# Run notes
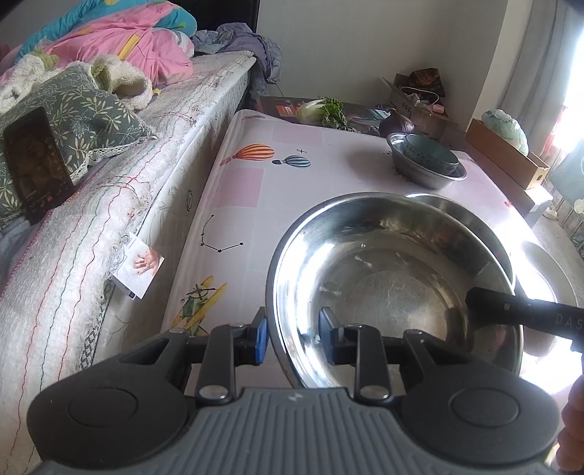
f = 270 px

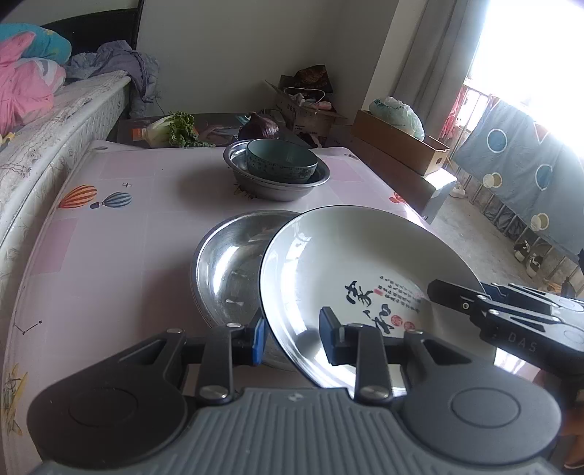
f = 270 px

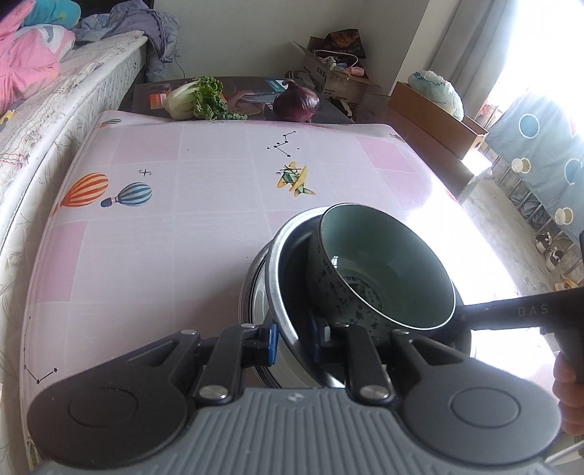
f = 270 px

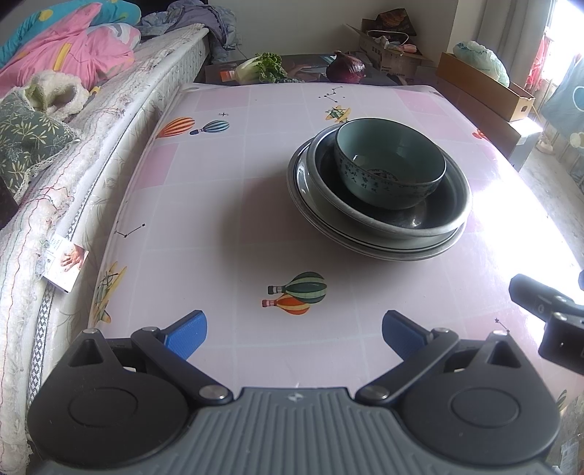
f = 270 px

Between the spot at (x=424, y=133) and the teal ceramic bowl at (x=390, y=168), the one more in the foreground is the teal ceramic bowl at (x=390, y=168).
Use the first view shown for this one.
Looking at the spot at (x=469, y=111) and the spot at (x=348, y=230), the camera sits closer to the spot at (x=348, y=230).
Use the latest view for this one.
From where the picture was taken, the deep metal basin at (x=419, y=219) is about 255 mm away.
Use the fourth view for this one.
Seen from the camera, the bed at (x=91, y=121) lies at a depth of 332 mm.
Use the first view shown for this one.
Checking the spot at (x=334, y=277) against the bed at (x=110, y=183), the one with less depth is the spot at (x=334, y=277).
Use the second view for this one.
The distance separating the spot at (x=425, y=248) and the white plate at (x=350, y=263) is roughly 69 mm.
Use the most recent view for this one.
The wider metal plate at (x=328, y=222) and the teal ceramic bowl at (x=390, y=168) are 121 mm apart.
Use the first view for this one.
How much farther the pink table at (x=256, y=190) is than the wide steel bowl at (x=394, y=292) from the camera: 178 mm.
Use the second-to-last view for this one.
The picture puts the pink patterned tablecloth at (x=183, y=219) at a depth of 270 mm.
